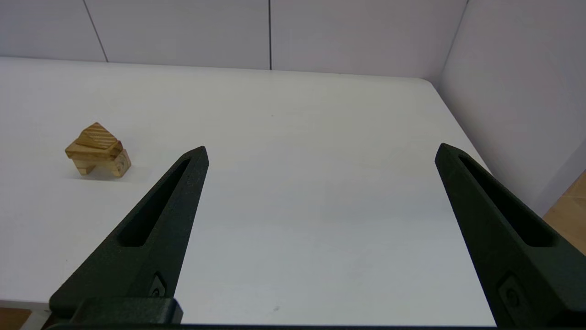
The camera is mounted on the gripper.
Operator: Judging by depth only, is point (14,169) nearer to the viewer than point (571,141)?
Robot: No
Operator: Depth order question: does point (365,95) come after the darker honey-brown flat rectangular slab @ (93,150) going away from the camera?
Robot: Yes
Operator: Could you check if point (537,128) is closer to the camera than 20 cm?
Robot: No
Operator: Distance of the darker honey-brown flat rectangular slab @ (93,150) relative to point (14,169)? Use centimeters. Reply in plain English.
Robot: Just about 14 cm.
